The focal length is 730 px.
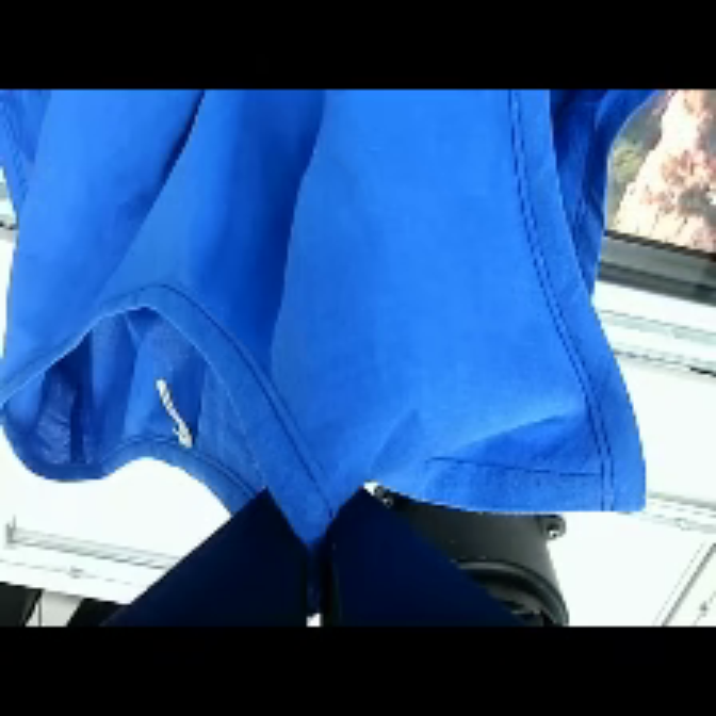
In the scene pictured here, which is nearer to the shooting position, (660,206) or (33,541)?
(660,206)

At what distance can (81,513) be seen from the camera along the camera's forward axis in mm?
495

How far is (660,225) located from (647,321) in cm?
5.2

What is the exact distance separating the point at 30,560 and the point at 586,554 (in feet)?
1.258

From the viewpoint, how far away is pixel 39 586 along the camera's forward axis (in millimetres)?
532

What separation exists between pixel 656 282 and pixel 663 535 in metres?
0.178

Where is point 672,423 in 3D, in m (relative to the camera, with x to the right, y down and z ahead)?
(0.210, 0.016, 0.428)

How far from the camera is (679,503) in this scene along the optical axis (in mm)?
458

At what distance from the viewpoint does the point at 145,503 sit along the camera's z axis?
48.6 cm

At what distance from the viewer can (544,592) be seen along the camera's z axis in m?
0.376

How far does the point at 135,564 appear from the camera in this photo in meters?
0.515

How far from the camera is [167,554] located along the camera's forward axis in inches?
20.02

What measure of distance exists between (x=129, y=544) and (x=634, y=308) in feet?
1.158

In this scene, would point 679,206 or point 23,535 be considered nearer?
point 679,206

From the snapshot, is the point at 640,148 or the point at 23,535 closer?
the point at 640,148

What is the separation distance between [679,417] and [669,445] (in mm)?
20

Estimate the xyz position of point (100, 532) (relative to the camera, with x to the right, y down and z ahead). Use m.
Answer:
(-0.144, 0.093, 0.503)

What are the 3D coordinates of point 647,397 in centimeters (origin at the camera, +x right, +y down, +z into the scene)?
(19.2, 0.1, 42.1)

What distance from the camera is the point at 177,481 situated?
18.61 inches

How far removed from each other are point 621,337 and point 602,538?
147 millimetres

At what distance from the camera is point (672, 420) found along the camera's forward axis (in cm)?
42.7
